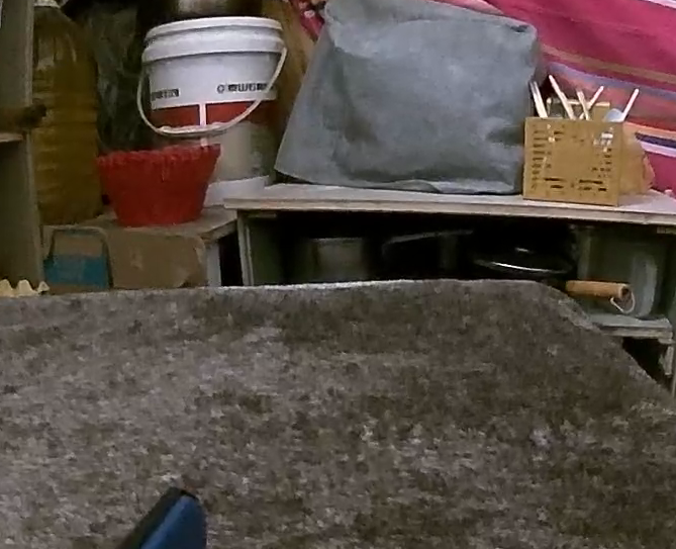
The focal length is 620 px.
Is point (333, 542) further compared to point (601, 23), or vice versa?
point (601, 23)

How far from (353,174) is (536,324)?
0.685 meters

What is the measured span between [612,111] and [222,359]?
2.484ft

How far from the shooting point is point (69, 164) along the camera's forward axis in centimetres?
112.8

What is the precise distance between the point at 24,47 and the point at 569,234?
1.033 meters

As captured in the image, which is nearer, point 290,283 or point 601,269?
point 601,269

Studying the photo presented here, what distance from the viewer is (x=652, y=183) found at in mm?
1192

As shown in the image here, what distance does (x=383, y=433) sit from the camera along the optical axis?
364 millimetres

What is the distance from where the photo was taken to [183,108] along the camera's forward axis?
1.183 metres

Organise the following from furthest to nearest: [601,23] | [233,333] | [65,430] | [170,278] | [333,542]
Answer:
1. [601,23]
2. [170,278]
3. [233,333]
4. [65,430]
5. [333,542]

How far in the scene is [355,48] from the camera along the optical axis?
1039 millimetres

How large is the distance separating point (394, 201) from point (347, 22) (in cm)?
35.8

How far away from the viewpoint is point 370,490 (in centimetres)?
30.6

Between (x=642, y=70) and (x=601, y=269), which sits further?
(x=642, y=70)

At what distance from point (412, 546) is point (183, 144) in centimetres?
106.8

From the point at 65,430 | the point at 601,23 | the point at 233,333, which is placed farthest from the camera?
the point at 601,23

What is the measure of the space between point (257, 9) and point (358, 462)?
1.150 metres

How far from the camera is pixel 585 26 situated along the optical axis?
1145mm

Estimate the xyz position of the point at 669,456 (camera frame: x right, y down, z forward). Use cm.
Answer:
(17.8, 10.0, 29.5)

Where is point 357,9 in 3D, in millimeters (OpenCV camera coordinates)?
(20, -481, 1065)

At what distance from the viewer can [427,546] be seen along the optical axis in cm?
25.6

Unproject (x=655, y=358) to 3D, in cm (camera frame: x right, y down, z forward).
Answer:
(53.5, 14.1, 95.2)

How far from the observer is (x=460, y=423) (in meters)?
0.366
